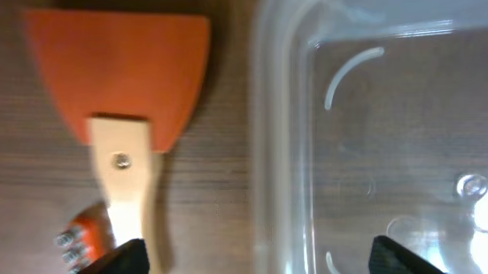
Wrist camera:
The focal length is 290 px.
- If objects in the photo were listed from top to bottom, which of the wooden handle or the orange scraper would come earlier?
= the orange scraper
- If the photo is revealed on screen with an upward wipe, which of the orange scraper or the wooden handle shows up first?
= the wooden handle
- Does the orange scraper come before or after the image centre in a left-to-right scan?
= before
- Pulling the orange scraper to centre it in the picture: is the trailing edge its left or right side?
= left
